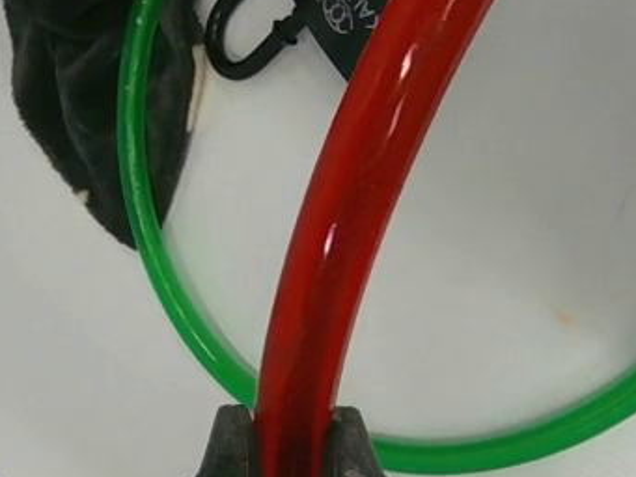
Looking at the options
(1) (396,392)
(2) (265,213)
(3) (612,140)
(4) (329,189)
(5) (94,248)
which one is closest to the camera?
(4) (329,189)

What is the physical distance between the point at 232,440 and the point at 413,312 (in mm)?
220

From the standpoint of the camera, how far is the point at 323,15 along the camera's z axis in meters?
0.313

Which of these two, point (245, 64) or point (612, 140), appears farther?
point (245, 64)

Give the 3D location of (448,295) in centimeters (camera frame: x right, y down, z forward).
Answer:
(5.2, 2.3, 32.3)

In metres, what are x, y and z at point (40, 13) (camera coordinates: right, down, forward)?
(-0.117, -0.094, 0.347)

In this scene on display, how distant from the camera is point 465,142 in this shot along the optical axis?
315 millimetres

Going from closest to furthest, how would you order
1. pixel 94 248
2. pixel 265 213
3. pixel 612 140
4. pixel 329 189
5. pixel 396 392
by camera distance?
pixel 329 189
pixel 612 140
pixel 396 392
pixel 265 213
pixel 94 248

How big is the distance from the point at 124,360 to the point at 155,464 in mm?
57

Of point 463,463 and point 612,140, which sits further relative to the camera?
point 463,463

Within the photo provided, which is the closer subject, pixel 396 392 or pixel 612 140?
pixel 612 140

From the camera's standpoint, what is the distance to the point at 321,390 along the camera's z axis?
0.118 metres

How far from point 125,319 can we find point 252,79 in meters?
0.140

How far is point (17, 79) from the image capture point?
15.95 inches

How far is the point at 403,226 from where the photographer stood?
0.330m

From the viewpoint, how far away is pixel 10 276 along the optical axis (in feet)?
1.472

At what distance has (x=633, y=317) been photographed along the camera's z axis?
0.289 meters

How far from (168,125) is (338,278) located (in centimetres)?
27.2

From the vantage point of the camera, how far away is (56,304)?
0.433m

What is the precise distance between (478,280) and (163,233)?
0.518 ft

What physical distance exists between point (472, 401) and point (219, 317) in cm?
12.7

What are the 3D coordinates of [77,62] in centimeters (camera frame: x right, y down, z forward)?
(-11.1, -8.0, 38.0)

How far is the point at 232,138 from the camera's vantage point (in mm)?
367
